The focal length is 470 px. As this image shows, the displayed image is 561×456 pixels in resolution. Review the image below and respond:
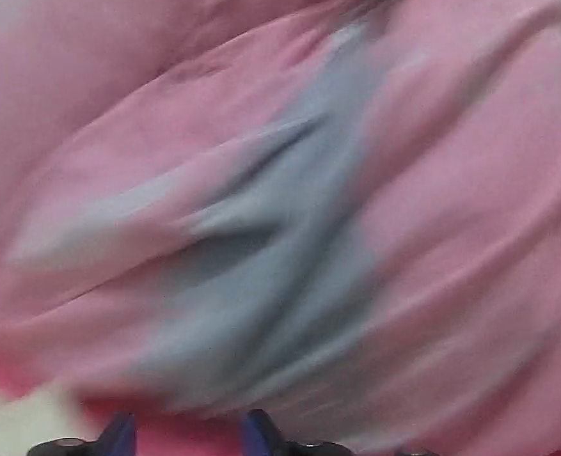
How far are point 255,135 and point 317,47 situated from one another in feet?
0.332

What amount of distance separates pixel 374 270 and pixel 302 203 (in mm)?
43

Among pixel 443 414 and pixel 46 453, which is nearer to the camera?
pixel 46 453

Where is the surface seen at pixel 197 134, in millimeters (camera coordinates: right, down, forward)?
(-41, -49, 243)

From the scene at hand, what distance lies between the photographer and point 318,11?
0.334 metres

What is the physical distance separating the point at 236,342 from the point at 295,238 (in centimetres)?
5.4

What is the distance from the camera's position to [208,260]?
0.225 m

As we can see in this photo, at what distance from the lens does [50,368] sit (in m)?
0.235

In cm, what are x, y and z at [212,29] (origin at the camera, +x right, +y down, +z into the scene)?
(-4.5, -15.3, 34.4)

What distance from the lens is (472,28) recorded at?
0.238 meters

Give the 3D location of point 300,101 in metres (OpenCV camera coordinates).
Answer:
(0.012, -0.068, 0.252)

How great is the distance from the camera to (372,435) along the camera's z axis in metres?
0.221

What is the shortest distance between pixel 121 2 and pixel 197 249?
8.73 inches

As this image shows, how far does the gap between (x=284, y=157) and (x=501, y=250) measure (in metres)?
0.111

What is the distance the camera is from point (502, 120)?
218 mm

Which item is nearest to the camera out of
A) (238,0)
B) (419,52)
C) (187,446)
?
(187,446)

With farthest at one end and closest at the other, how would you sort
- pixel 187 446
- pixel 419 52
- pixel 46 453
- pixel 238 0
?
pixel 238 0 > pixel 419 52 > pixel 187 446 > pixel 46 453

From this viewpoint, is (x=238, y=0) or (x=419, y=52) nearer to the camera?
(x=419, y=52)

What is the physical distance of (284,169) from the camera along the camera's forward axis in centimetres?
22.2

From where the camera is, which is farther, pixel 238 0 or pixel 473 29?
pixel 238 0

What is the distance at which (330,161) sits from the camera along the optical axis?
0.217 meters

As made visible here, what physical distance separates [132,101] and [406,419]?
26.6 cm

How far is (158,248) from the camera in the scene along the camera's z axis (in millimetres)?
228
